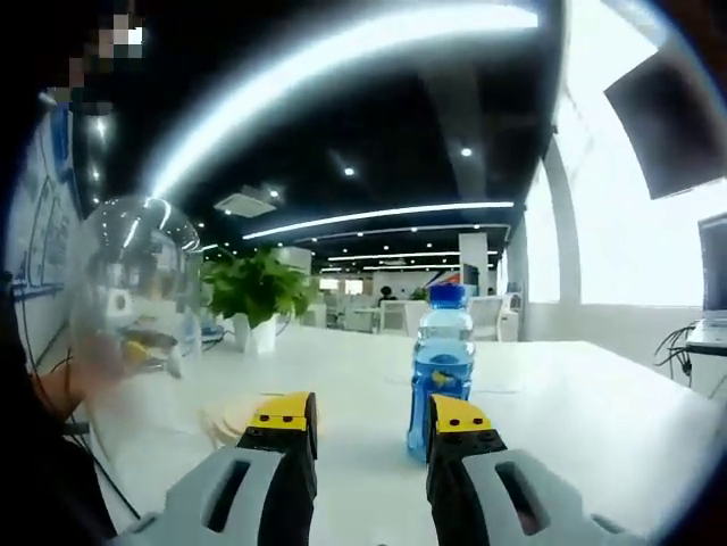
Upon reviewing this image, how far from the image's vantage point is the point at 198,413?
25.1 cm

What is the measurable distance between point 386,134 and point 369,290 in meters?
3.107

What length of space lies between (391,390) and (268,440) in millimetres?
441

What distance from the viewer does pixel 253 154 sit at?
2647 millimetres

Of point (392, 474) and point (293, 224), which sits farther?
point (293, 224)

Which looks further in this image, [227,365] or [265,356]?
[265,356]

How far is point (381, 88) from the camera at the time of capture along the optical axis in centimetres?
184.8

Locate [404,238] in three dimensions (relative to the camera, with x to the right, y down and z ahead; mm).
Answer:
(712, -928, 5283)

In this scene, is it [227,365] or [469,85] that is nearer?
[227,365]

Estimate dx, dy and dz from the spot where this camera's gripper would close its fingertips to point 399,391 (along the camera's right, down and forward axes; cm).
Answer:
(4.2, 17.3, 32.4)

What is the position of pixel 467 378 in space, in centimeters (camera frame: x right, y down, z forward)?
(9.6, 10.0, 21.6)

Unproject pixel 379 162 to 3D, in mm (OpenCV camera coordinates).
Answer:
(96, -1636, 3060)

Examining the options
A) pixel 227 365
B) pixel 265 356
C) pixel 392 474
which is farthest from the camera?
pixel 265 356

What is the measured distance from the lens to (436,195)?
382.8 centimetres

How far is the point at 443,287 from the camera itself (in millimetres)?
240

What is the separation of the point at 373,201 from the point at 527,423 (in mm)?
4169

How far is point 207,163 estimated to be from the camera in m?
2.596

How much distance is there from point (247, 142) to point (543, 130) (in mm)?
3806

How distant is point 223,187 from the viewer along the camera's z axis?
3.228m

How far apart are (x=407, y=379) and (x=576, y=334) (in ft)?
7.010

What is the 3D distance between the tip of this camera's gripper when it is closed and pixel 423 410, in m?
0.129

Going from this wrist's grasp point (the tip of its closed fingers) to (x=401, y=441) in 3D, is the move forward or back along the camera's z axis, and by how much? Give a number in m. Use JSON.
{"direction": "forward", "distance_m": 0.136}

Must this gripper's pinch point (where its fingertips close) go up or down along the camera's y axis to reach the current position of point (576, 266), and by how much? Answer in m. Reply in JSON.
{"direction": "up", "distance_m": 0.185}

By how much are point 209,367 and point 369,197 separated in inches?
152.74

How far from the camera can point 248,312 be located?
59.3 cm

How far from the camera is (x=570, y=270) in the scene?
1873 millimetres

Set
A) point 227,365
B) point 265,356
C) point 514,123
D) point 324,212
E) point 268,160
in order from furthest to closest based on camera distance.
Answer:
point 324,212 > point 268,160 > point 514,123 > point 265,356 > point 227,365
